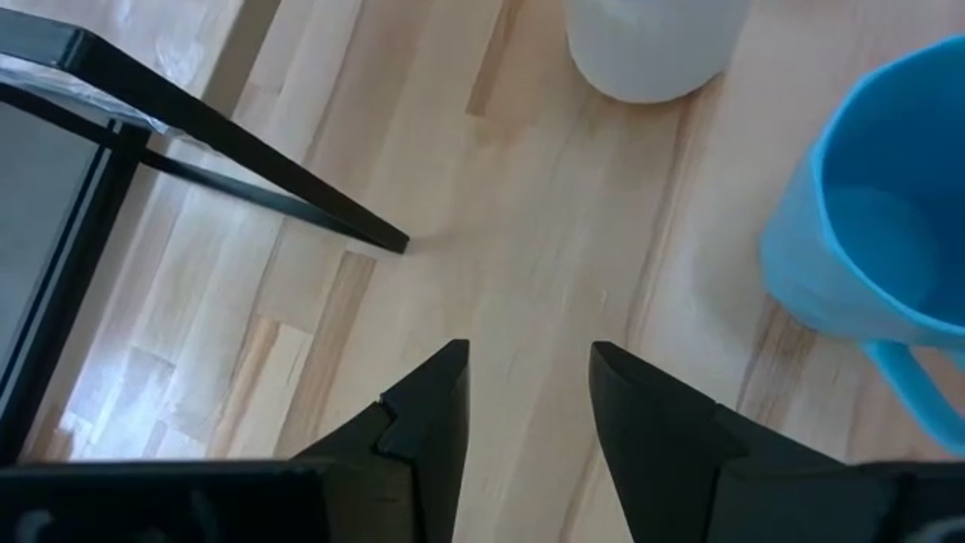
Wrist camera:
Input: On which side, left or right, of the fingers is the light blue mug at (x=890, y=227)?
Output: right
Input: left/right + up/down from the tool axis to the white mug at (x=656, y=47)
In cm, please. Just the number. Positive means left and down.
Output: [-6.3, -7.7]
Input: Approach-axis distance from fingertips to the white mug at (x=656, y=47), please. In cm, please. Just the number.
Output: 13.6
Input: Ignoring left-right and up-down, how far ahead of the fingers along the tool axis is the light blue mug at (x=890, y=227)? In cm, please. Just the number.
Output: 12.0
